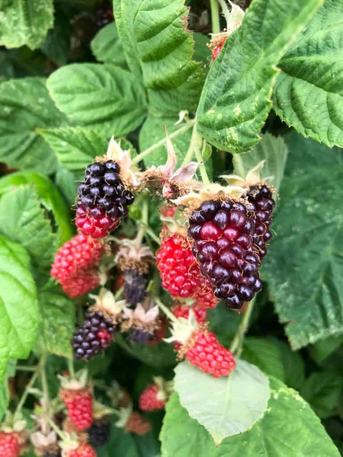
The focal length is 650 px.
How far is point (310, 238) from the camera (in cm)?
28.6
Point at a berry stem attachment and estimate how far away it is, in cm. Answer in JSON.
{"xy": [162, 142], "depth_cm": 21.9}
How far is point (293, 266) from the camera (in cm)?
28.2
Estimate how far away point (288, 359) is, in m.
0.333
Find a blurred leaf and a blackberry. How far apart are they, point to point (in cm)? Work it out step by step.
Blurred leaf: pixel (223, 398), depth: about 24.1 cm
Blackberry: pixel (226, 250), depth: about 18.9 cm
Offset in the image plane: about 5.6 cm
Depth offset = 24.1 - 18.9 = 5.2 cm
Distance = sqrt(offset in the image plane^2 + depth offset^2) = sqrt(5.6^2 + 5.2^2) = 7.6 cm
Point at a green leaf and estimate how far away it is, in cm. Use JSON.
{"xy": [98, 97], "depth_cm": 25.8}
